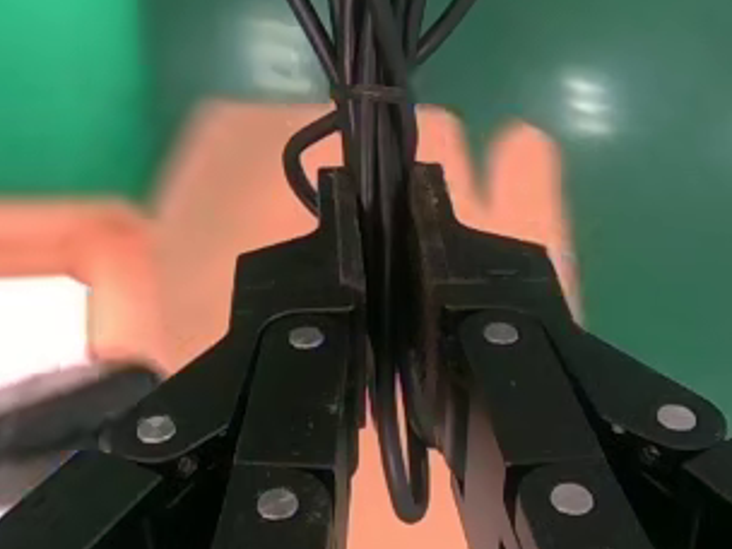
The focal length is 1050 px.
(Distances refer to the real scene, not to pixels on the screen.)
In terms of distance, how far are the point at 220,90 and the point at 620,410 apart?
422 mm

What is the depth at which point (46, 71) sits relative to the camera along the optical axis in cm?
44.3

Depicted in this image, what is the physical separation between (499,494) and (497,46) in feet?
1.93

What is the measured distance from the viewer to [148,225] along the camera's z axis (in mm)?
453

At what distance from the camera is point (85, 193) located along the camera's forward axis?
44.8cm

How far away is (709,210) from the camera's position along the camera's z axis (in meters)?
0.78

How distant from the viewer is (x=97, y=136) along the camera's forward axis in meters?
0.46

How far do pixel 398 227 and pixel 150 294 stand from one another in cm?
31.9

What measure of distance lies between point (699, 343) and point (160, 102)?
442 mm

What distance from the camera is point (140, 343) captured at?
447 mm

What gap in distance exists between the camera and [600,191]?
699mm

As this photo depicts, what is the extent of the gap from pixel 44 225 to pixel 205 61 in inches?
4.86

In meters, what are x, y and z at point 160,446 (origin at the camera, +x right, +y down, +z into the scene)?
(-0.020, 0.016, 0.100)

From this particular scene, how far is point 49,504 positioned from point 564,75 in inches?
25.20

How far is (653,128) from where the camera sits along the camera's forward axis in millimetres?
750

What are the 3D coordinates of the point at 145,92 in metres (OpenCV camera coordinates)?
(-0.102, -0.084, 0.475)

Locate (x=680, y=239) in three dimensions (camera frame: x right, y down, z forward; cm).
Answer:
(22.0, -2.6, 75.2)

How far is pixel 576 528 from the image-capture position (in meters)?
0.09
